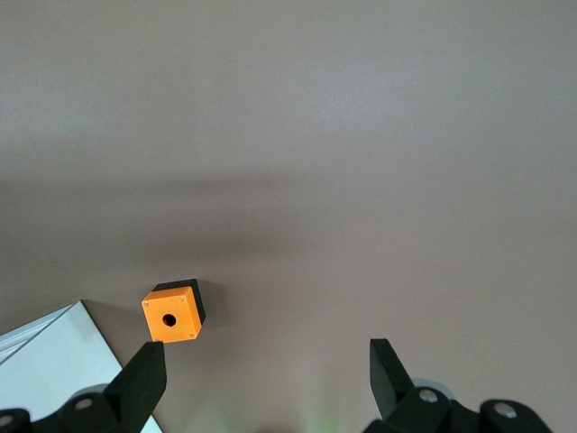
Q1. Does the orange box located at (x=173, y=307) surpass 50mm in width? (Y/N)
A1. Y

